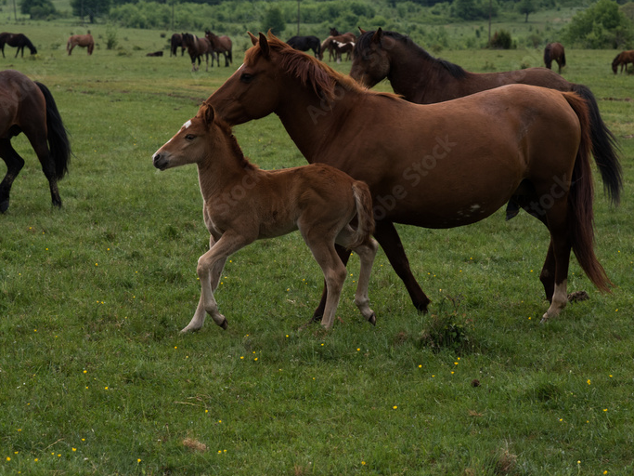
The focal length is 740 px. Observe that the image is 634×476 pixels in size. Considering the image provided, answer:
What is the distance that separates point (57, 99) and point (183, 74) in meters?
12.5

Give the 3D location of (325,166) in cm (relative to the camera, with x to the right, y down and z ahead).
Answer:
(7, -62, 647)

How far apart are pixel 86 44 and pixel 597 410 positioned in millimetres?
46010

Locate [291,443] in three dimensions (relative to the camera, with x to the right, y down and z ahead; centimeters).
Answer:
(-17, 133, 484)

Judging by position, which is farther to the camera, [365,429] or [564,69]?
[564,69]

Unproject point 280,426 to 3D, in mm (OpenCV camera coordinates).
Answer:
(-246, 1266, 5032)

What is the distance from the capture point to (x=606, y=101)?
79.2 feet

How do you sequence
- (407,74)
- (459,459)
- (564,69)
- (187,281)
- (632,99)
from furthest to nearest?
(564,69), (632,99), (407,74), (187,281), (459,459)

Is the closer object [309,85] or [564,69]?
[309,85]

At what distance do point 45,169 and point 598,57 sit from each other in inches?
1587

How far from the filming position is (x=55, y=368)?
577 centimetres

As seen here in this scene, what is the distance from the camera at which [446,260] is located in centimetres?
917

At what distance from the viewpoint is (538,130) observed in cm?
698

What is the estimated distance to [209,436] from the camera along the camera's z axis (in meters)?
4.89

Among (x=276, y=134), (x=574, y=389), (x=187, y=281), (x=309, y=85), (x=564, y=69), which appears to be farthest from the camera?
(x=564, y=69)

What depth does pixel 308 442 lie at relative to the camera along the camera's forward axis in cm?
485

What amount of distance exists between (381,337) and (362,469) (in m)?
1.97

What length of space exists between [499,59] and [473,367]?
35933 mm

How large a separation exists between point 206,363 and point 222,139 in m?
1.99

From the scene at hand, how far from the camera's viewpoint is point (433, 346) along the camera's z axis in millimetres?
6295

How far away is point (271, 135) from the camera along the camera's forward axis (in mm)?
18319

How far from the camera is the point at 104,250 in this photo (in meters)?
8.87

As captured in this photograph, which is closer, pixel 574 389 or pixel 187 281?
pixel 574 389
